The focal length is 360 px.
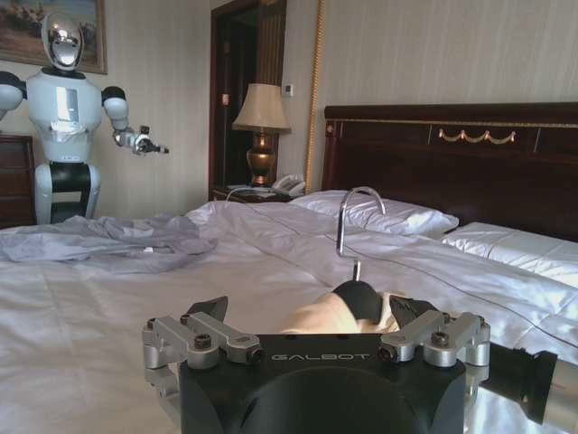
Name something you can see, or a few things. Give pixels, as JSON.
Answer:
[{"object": "silver hook", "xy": [341, 230]}]

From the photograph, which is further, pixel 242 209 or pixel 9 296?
pixel 242 209

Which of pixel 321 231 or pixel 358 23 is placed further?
pixel 358 23

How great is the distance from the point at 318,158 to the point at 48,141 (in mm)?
1581

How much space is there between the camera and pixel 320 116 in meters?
2.461

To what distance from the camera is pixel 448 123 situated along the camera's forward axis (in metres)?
1.729

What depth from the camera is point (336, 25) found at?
226.5 cm

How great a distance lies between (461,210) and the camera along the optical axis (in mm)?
1735

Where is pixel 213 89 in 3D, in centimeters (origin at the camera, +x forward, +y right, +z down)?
(354.5, -77.4, -132.0)

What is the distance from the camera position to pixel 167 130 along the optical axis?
3.439 metres

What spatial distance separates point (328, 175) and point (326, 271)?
1.416m

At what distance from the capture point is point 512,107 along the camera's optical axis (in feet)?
4.955

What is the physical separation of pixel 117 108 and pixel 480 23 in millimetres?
1748

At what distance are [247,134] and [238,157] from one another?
27.5cm

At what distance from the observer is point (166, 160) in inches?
137.93

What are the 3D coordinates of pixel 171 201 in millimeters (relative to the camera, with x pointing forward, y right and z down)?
(3621, -1221, -206)

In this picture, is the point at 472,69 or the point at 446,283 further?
the point at 472,69

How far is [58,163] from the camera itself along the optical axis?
1.649 m
